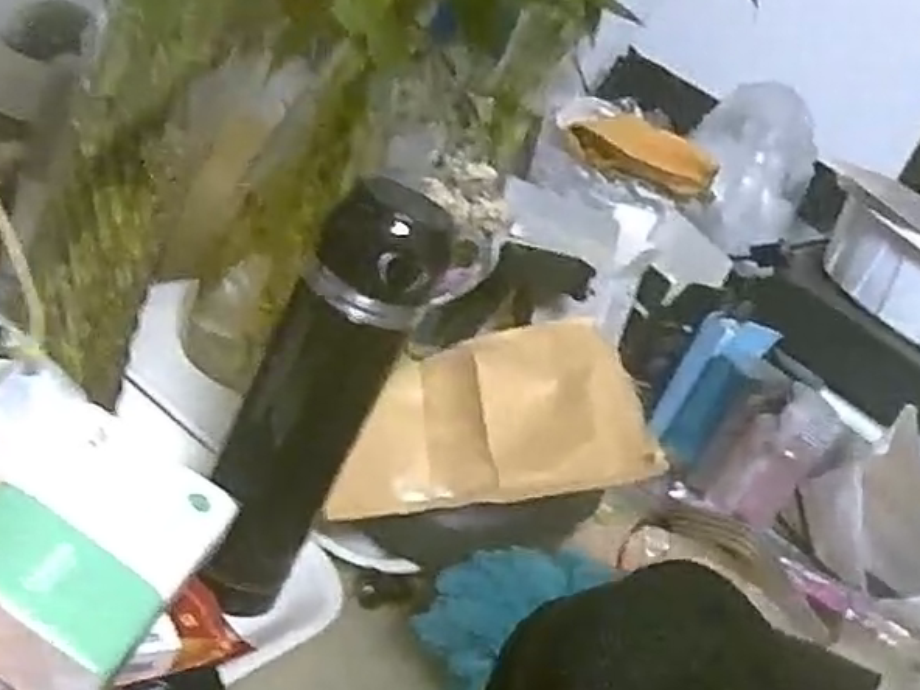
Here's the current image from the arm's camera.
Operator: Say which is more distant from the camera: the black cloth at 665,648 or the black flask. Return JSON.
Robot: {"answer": "black flask"}
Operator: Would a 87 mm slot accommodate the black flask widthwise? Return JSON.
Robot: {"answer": true}
